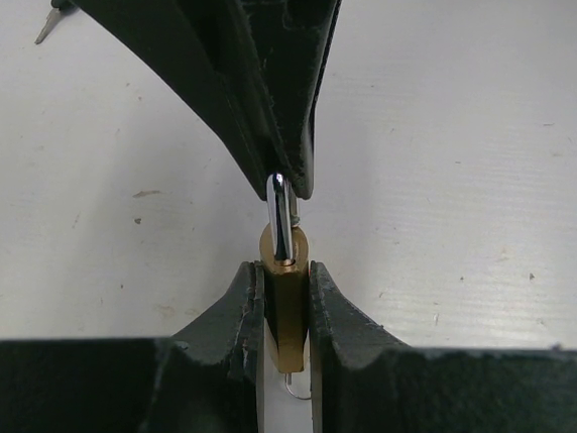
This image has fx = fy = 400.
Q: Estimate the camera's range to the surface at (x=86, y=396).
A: Around 1.2 in.
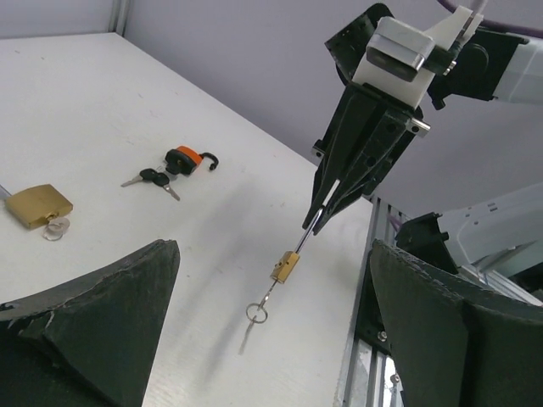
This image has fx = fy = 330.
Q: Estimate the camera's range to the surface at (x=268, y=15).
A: Around 26.4 in.
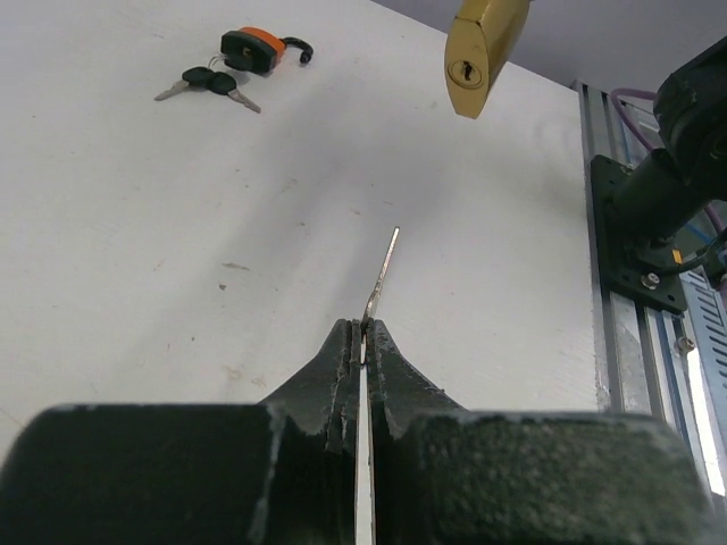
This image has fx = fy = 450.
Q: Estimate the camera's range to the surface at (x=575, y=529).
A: Around 1.1 in.
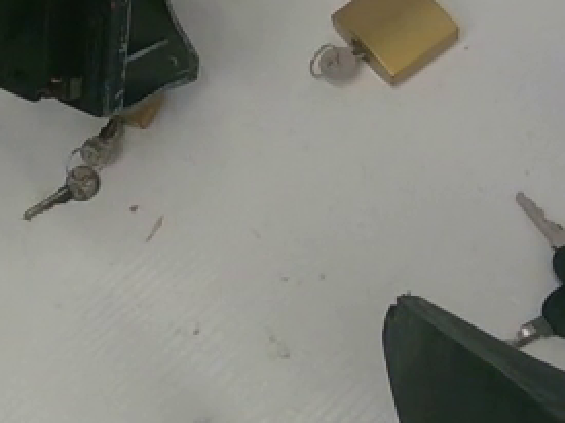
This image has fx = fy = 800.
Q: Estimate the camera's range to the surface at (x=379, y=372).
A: Around 13.9 in.
